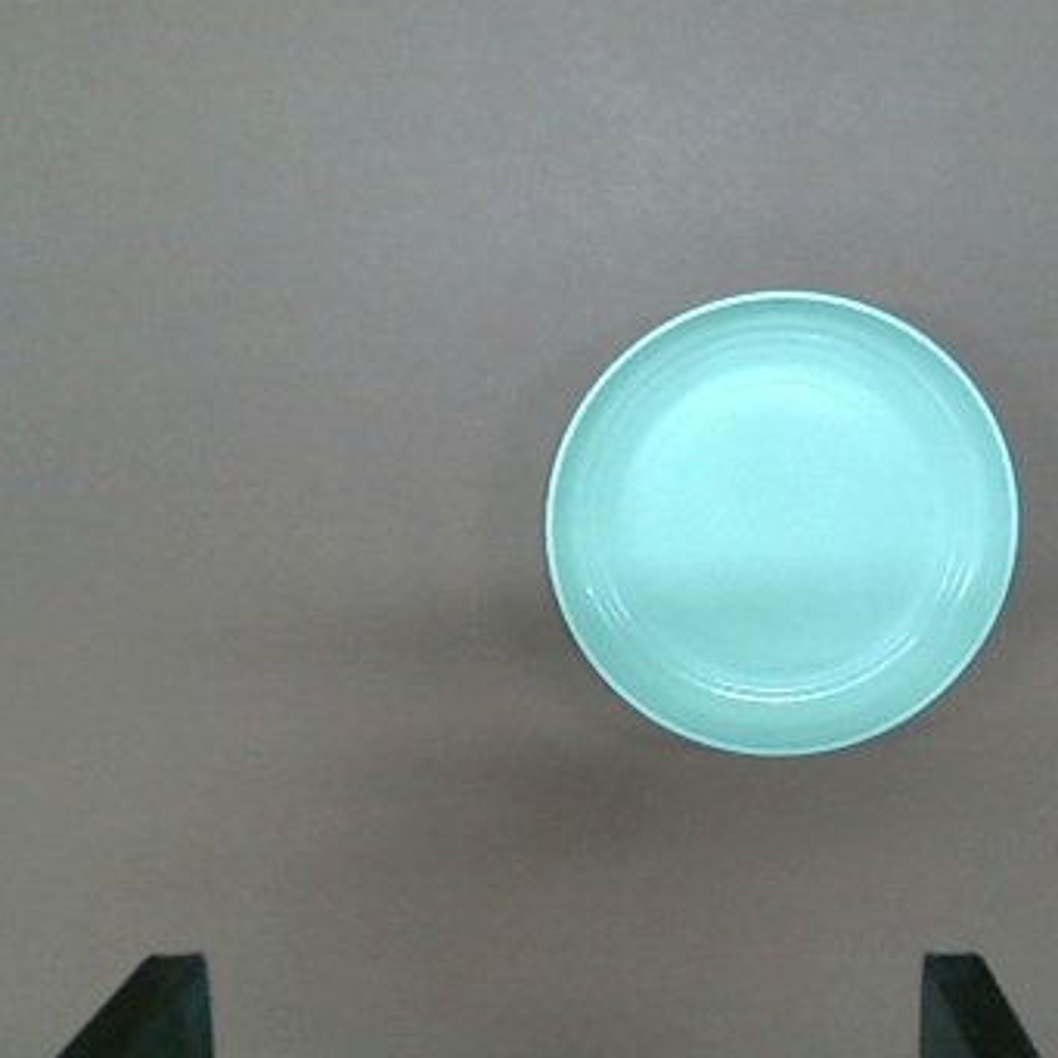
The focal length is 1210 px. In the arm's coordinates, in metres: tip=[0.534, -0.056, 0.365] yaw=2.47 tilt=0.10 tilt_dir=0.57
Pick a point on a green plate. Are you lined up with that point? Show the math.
Green plate: pixel (783, 519)
Spot straight below the gripper: (650, 515)
Error right in the picture ≈ 0.057 m
Error up in the picture ≈ -0.003 m
Picture right, in the arm's axes = (cos(yaw), sin(yaw)) = (cos(2.47), sin(2.47)) = (-0.783, 0.622)
Picture up, in the arm's axes = (-sin(yaw), cos(yaw)) = (-0.622, -0.783)
Move = error right × picture right + error up × picture up = 0.057 × (-0.783, 0.622) + (-0.003) × (-0.622, -0.783) = (-0.043, 0.038) m
Target = tip + move = (0.534, -0.056) + (-0.043, 0.038) = (0.491, -0.018) m
Length of the move = √((-0.043)² + 0.038²) = 0.057 m
Lined up (within 0.02 m)? 0.057 ≥ 0.02, so no
